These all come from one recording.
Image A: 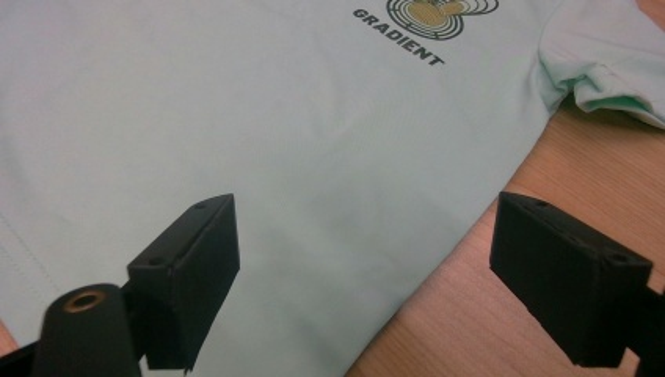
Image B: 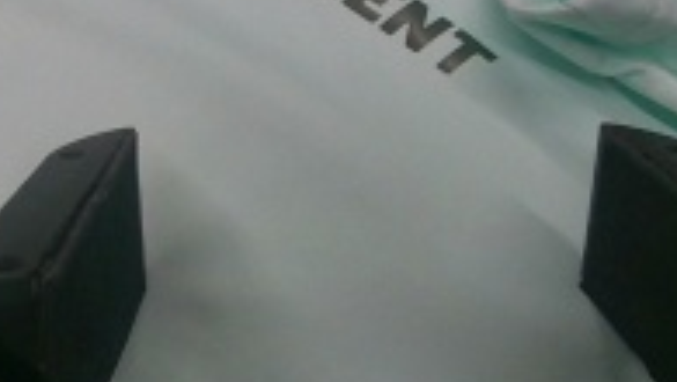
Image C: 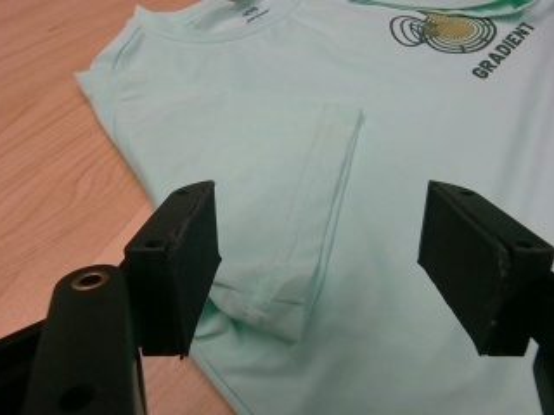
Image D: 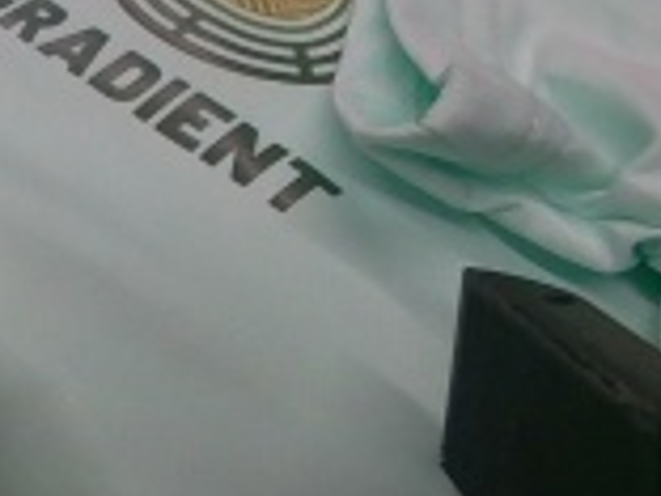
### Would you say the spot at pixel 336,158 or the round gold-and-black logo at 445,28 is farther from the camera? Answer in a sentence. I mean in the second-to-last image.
That's the round gold-and-black logo at 445,28.

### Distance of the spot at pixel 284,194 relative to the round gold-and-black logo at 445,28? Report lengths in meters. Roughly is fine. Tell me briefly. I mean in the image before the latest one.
Close to 0.17 m.

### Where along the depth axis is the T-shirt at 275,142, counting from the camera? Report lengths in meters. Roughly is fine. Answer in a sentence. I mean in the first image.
It's about 0.17 m away.

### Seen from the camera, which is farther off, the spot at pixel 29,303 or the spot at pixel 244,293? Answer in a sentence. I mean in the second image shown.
The spot at pixel 244,293 is farther.

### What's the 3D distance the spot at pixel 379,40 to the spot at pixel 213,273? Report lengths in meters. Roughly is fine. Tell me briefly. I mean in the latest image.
Around 0.05 m, point to point.

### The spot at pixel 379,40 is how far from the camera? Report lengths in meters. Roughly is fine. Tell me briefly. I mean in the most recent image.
Close to 0.14 m.

